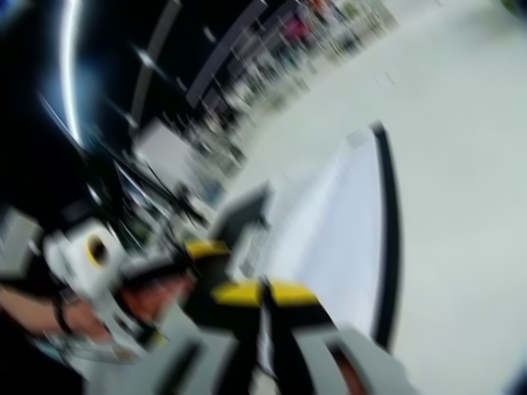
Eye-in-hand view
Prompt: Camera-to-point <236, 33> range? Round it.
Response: 13 ft

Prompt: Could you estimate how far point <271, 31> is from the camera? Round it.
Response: 15 ft

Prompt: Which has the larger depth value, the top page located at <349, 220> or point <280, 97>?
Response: point <280, 97>

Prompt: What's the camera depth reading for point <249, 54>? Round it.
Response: 17 ft

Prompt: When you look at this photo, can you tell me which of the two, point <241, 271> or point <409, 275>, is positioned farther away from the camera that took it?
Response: point <241, 271>

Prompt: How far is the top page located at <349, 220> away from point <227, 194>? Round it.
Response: 2 ft

